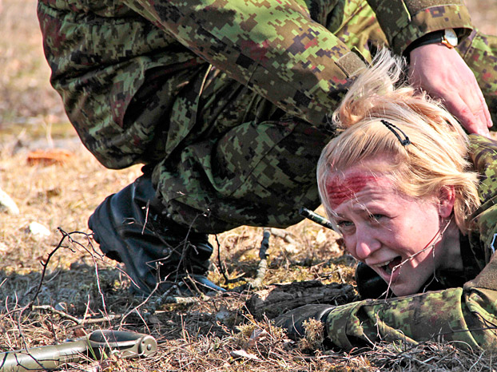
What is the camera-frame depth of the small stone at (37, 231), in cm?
939.5
